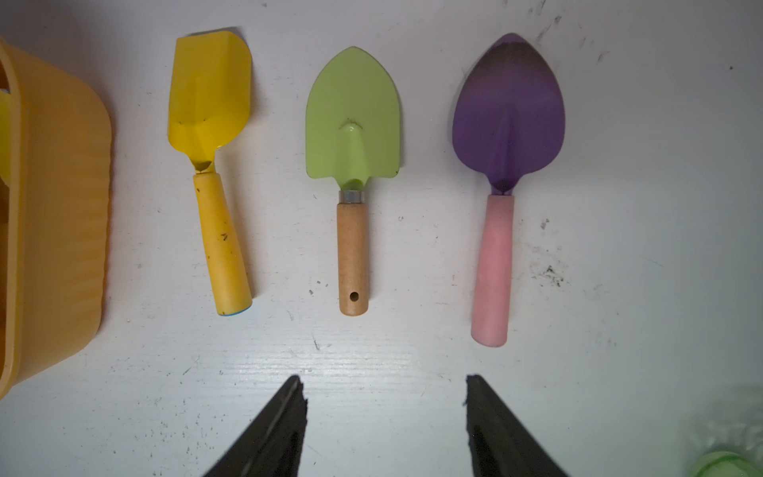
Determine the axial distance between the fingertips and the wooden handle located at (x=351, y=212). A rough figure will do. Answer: approximately 5 inches
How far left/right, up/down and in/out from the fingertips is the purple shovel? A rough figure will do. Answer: 3 inches right, 3 inches up, 5 inches forward
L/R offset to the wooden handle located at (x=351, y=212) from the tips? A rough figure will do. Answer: 1 inch left
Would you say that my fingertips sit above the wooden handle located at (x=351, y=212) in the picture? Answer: no
